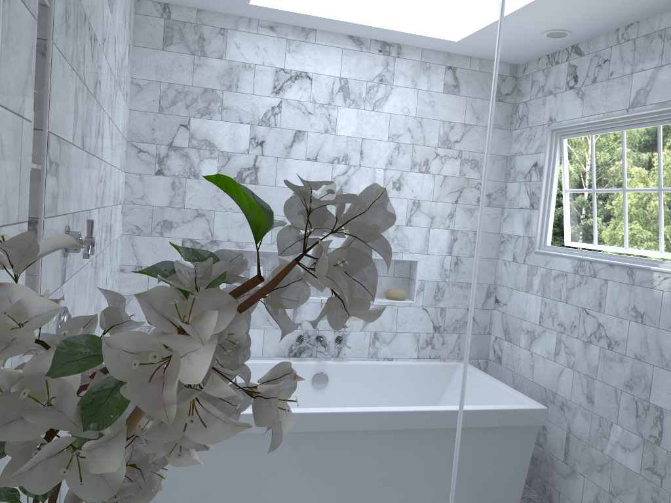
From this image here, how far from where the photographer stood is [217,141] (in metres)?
5.57

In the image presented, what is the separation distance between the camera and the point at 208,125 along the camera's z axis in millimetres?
5595

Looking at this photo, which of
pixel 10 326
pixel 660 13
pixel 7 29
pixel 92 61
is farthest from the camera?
pixel 660 13

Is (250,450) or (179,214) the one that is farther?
(179,214)

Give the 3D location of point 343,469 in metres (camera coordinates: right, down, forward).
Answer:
(0.05, 1.41, 3.76)

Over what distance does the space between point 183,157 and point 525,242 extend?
322cm

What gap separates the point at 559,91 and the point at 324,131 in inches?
86.3

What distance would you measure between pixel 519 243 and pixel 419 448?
6.98 feet

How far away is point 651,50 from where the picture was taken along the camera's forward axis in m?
4.79

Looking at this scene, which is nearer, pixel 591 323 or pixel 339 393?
pixel 591 323

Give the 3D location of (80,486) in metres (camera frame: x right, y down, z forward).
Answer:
(-0.16, 0.15, 0.37)

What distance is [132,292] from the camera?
509 cm

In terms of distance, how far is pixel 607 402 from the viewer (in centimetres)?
377

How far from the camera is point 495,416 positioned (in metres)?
3.86

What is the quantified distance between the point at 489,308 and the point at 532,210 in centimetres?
94

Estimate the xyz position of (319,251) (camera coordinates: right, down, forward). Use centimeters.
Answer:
(-1, 0, 43)

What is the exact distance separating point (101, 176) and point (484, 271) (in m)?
3.30

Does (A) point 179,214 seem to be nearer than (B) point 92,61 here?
No

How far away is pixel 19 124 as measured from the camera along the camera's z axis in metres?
3.84

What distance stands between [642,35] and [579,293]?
2319 mm

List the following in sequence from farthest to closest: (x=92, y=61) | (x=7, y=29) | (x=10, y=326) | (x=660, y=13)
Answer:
1. (x=660, y=13)
2. (x=92, y=61)
3. (x=7, y=29)
4. (x=10, y=326)

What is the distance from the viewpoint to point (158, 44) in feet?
18.7

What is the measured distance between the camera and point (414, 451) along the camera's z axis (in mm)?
3776
